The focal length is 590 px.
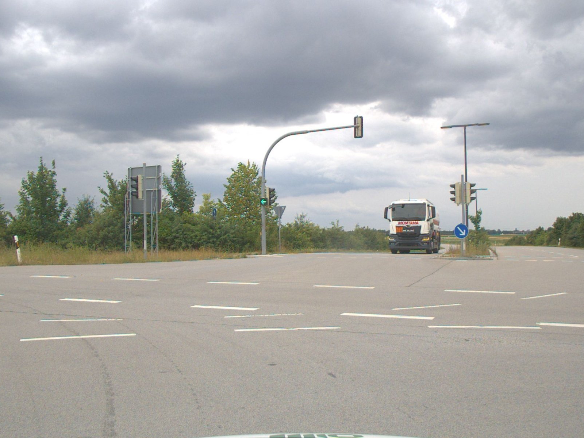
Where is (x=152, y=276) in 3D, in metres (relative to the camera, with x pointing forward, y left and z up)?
(16.85, 3.99, -1.57)

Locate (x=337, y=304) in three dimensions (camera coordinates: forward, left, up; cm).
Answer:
(1064, -83, -147)

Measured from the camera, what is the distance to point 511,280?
1464 cm

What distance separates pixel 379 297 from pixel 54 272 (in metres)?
11.7

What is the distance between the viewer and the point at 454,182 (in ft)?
89.5

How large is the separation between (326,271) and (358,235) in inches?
1704

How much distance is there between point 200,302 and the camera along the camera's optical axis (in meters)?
11.3

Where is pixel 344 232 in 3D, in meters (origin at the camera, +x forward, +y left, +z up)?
(52.30, -4.63, -1.14)

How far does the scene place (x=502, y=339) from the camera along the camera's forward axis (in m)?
7.47

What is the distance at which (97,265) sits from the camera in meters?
21.3

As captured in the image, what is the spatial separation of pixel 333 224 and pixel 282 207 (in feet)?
61.0

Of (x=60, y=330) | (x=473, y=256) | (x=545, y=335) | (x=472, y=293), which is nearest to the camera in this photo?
(x=545, y=335)

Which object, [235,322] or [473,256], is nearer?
[235,322]

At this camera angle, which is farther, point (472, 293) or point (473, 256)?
point (473, 256)

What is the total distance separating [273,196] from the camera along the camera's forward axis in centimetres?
3731

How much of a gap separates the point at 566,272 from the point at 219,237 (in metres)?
20.6

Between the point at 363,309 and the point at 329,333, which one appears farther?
the point at 363,309

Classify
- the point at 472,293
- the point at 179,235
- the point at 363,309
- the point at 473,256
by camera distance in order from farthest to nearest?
the point at 179,235 → the point at 473,256 → the point at 472,293 → the point at 363,309

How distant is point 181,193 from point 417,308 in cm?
2687

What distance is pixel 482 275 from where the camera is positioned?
1602 centimetres

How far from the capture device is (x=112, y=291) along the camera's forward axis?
1311 cm

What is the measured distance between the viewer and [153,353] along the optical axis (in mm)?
6895

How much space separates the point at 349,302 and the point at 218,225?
76.1ft
